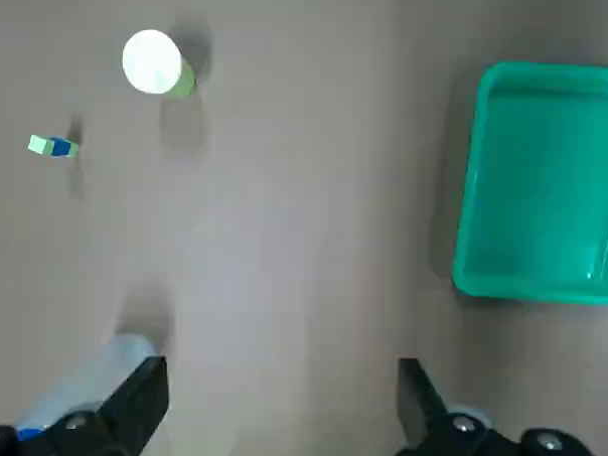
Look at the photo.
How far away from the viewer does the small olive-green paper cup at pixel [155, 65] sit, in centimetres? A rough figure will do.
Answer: approximately 49 centimetres
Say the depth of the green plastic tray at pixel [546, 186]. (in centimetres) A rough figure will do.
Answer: approximately 58 centimetres
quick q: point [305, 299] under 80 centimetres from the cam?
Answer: yes
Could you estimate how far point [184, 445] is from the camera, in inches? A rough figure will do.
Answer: approximately 26 inches
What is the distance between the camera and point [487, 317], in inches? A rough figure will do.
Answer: approximately 24 inches
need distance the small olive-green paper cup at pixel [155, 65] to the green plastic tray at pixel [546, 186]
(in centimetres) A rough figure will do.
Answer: approximately 57 centimetres
